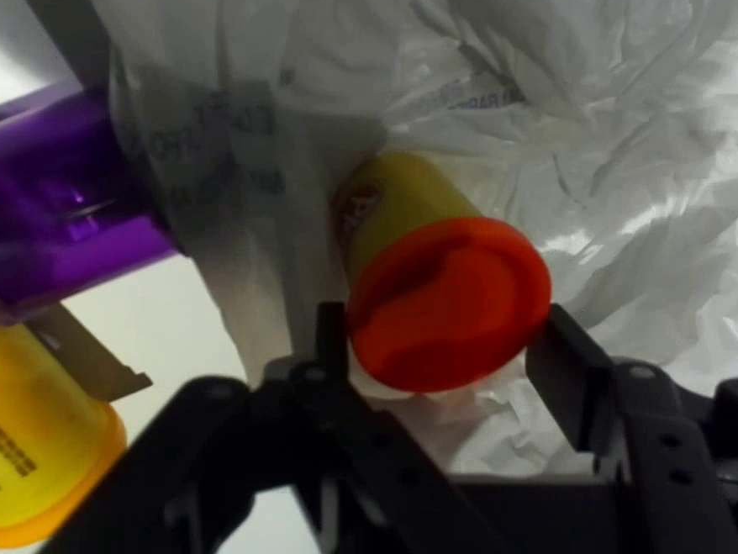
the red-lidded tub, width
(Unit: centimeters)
5.9

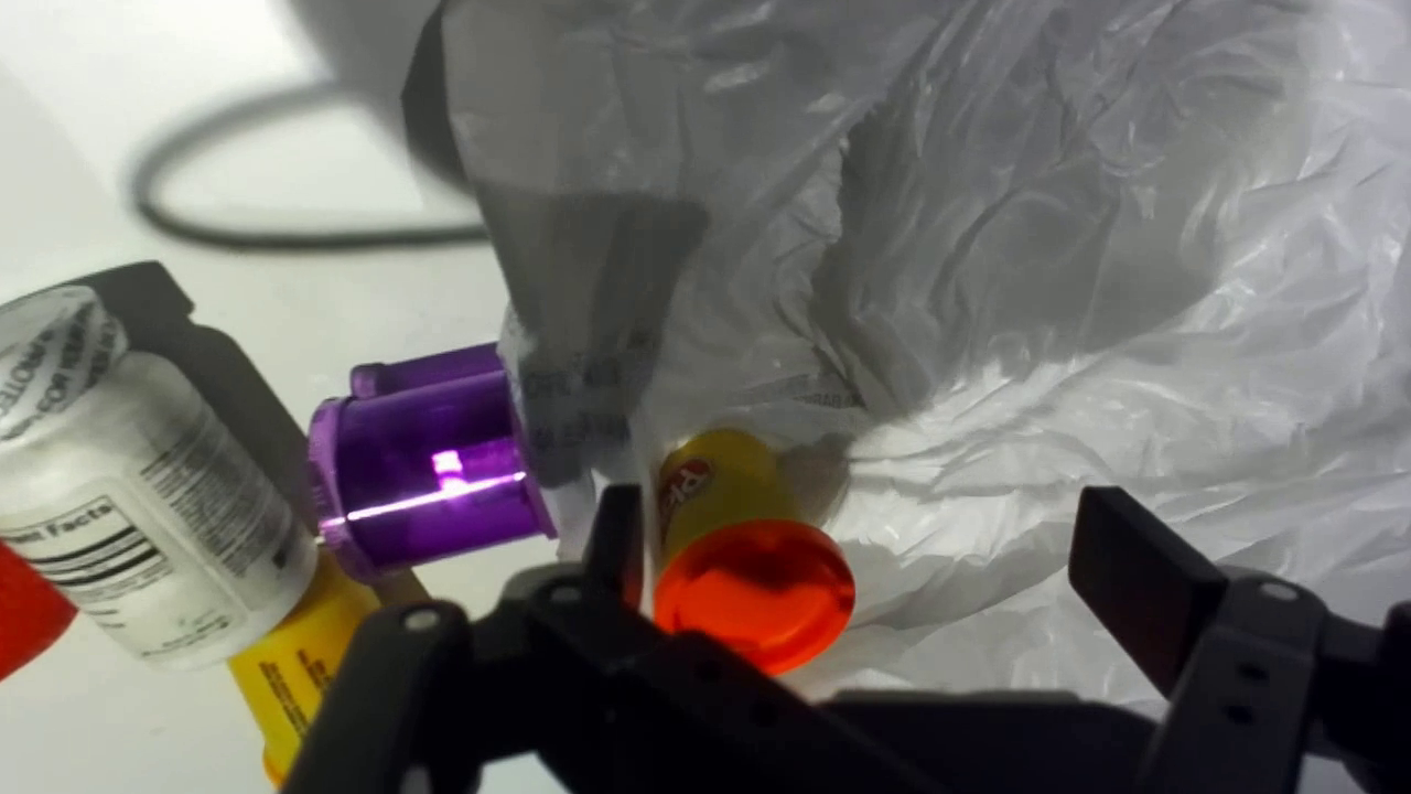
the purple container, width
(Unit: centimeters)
4.6

